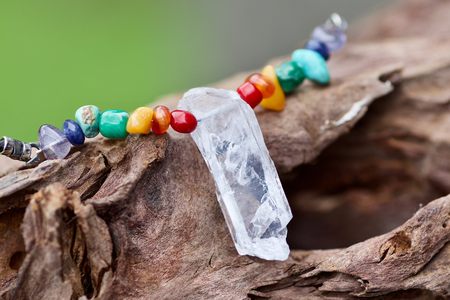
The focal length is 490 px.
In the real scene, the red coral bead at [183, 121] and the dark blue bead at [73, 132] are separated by 2.0 cm, point to point.
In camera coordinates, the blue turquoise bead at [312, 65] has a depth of 10.7 cm.
